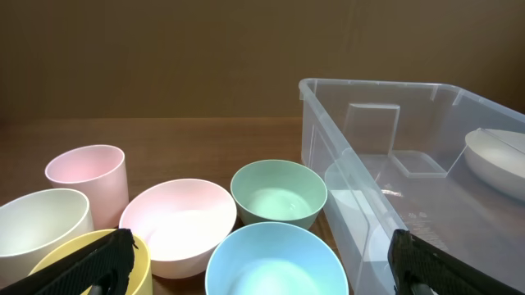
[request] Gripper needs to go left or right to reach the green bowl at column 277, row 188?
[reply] Right
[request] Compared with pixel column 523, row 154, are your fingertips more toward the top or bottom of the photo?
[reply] Bottom
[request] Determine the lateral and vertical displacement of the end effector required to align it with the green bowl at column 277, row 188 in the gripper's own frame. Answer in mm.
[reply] Right: 21mm, then down: 151mm
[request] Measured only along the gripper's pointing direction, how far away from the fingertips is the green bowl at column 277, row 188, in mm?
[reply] 251mm
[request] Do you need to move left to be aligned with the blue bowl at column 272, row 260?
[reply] No
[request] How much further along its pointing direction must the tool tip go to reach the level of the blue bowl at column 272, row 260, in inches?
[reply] 5.0in
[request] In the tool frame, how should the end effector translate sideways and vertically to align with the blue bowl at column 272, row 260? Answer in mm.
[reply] Right: 10mm, then down: 156mm
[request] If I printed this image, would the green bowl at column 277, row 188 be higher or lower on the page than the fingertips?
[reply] Higher
